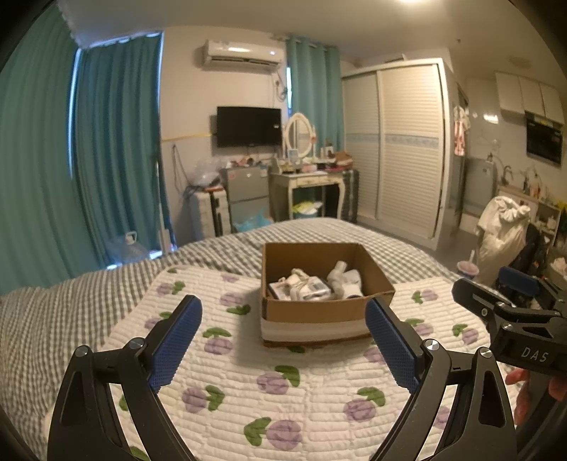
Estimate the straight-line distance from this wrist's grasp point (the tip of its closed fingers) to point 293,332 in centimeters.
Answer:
22.1

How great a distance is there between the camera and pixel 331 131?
2557 mm

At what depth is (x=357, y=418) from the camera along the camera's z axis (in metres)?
0.209

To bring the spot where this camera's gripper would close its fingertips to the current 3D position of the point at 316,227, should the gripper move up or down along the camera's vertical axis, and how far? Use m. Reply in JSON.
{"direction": "up", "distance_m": 0.074}

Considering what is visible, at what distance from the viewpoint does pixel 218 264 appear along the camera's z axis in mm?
540

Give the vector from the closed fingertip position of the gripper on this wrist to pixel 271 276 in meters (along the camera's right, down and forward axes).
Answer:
(-0.020, 0.049, 0.355)

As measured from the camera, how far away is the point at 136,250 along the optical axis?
140.1cm

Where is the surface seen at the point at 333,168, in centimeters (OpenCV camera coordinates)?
(59.5, -78.7, 233.6)

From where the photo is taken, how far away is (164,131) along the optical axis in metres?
1.688

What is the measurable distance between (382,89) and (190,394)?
113.48 inches

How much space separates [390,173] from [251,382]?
2.553 m

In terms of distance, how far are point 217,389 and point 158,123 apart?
219.3 centimetres

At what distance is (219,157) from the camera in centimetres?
203.4

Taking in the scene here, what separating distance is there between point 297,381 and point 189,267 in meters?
0.376

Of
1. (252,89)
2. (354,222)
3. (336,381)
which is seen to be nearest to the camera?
(336,381)

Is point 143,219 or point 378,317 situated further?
point 143,219

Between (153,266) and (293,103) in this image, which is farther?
(293,103)

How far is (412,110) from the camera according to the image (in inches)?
67.33

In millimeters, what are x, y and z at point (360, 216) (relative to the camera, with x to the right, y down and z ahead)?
(1059, -291, 2758)

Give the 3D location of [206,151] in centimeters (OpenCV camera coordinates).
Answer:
(-73.2, -85.0, 195.1)

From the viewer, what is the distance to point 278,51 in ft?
5.767

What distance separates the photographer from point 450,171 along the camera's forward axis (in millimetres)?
1642

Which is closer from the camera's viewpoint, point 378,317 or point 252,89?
point 378,317

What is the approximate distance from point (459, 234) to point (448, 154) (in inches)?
53.11

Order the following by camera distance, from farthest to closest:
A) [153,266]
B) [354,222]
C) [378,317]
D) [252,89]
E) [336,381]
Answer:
[354,222], [252,89], [153,266], [336,381], [378,317]

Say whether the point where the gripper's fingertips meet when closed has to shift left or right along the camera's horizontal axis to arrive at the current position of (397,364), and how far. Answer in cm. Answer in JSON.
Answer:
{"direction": "right", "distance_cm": 4.9}

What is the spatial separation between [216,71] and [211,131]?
0.677 meters
